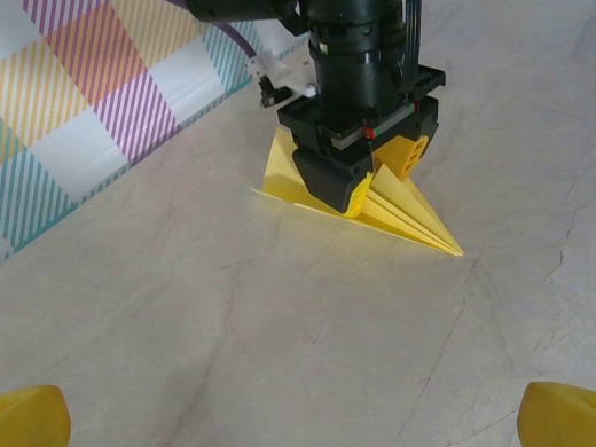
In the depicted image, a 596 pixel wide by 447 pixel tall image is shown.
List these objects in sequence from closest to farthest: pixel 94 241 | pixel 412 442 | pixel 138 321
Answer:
pixel 412 442 → pixel 138 321 → pixel 94 241

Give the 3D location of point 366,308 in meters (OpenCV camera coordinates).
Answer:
(0.048, 0.061, 0.319)

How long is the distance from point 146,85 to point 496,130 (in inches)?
16.67

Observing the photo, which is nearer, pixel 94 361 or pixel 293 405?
pixel 293 405

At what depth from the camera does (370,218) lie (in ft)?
1.192

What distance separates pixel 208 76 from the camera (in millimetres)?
637

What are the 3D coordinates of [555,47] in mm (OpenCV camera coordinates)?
(272, -186, 485)

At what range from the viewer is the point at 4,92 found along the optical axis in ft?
1.576

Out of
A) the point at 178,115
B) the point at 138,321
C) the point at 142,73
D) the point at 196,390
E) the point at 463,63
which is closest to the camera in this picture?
the point at 196,390

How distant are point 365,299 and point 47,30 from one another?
0.450m

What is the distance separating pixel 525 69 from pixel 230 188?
328 mm

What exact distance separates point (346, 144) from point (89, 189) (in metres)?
0.417

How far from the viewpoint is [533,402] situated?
8.9cm

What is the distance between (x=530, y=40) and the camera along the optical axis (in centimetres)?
50.9

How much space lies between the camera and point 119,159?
0.589 metres

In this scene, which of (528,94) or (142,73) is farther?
(142,73)

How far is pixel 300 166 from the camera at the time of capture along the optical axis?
336 mm

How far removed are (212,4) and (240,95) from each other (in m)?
0.355

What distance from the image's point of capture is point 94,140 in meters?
0.560

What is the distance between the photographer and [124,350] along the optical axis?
35.6cm

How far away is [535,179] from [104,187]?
0.496 m

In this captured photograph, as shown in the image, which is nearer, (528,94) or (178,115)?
(528,94)

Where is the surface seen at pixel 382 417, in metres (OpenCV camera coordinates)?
(0.050, 0.115, 0.262)
